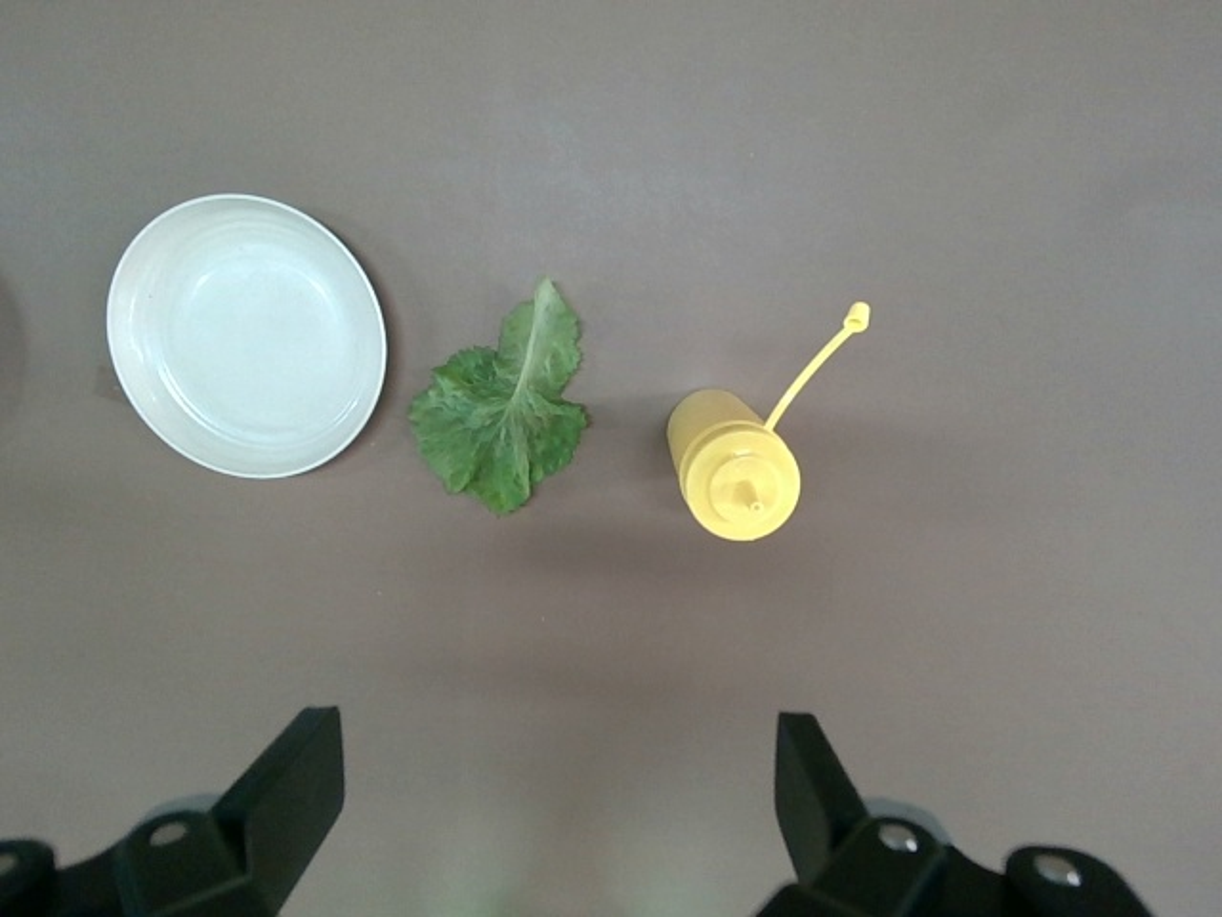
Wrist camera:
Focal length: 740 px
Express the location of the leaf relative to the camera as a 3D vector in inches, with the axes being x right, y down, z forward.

(-3.5, -1.0, 21.2)

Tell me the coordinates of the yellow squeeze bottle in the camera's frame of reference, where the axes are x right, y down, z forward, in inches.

(2.5, 0.3, 15.2)

